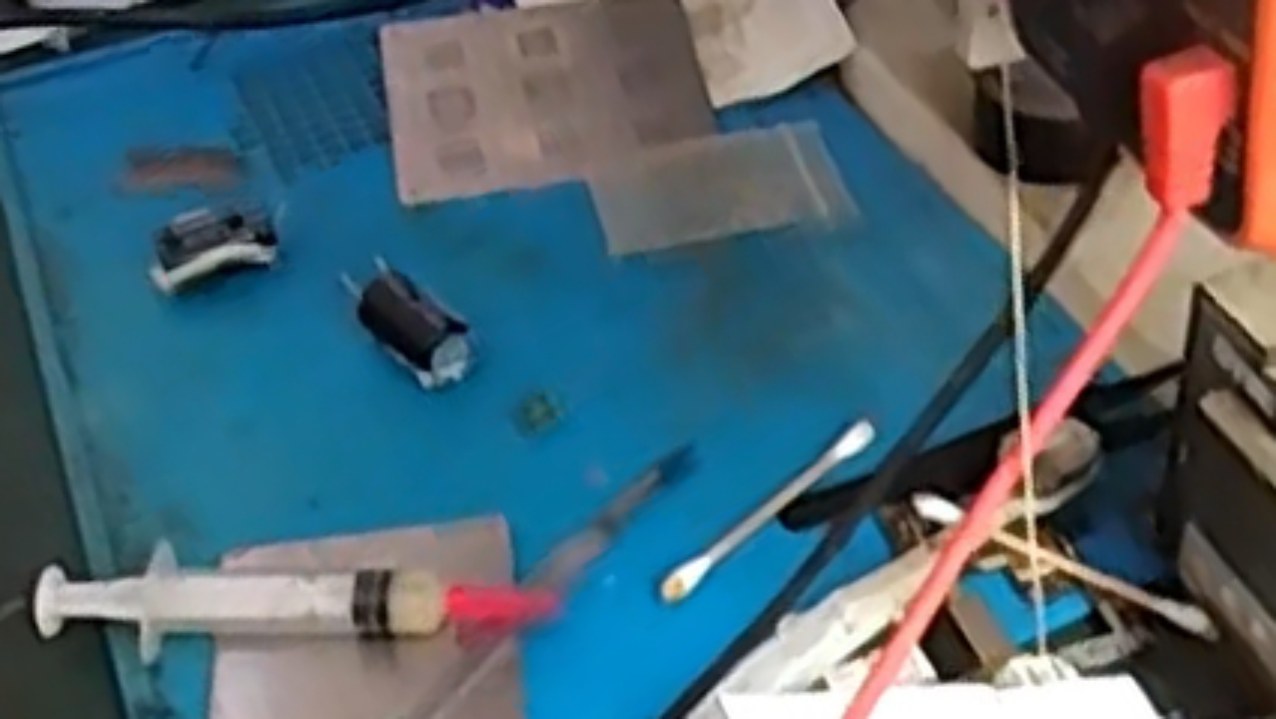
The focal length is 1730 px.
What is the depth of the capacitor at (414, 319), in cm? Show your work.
Opposite edges: (358, 284), (467, 374)
Physical size ≈ 3.8 cm
Size in the image = √((467 - 358)² + (374 - 284)²) = 141 px
Depth = focal length × physical size / size in the image = 1730 × 3.8 / 141 = 46.6 cm
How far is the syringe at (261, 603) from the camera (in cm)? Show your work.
Opposite edges: (29, 606), (558, 606)
Physical size ≈ 11.8 cm
Size in the image = 558 - 29 = 529 px
Depth = focal length × physical size / size in the image = 1730 × 11.8 / 529 = 38.6 cm
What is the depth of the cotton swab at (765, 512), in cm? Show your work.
Opposite edges: (659, 600), (872, 420)
Physical size ≈ 6.6 cm
Size in the image = √((872 - 659)² + (600 - 420)²) = 279 px
Depth = focal length × physical size / size in the image = 1730 × 6.6 / 279 = 40.9 cm
